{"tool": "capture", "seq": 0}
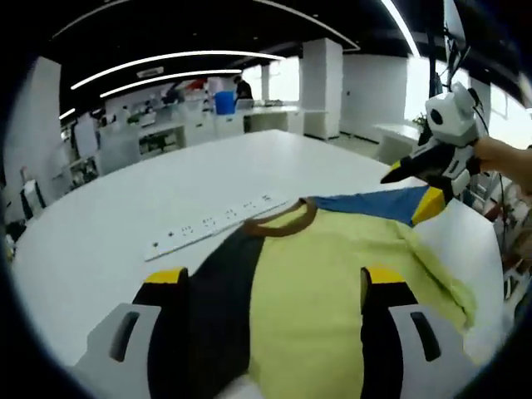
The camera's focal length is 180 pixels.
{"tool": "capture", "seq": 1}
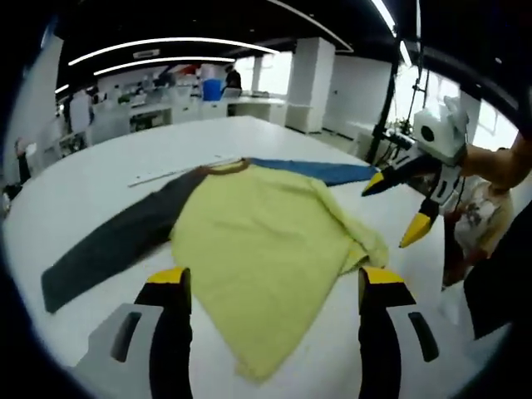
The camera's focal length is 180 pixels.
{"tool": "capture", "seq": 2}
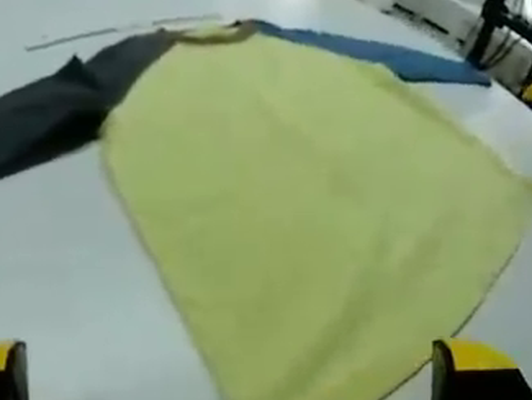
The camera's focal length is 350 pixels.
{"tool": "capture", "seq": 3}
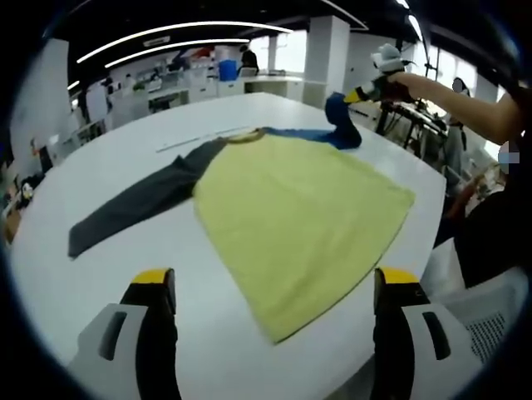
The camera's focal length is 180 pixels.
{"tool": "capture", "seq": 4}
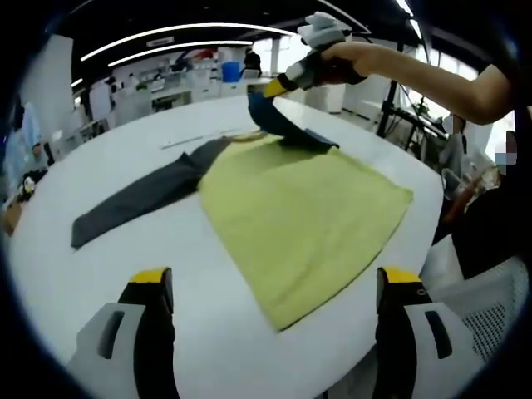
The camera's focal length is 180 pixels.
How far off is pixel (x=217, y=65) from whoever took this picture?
About 453 cm
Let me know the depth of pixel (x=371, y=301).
About 15 cm
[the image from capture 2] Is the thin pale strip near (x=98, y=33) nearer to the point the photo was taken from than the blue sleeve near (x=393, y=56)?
Yes
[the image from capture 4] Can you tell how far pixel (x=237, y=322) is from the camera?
About 14 cm
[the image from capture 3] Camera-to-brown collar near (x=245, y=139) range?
About 43 cm
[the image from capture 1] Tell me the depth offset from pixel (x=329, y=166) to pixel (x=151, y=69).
About 310 cm
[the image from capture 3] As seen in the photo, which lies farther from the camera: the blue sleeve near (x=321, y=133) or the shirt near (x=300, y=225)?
The blue sleeve
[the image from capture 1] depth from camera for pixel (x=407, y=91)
About 277 cm
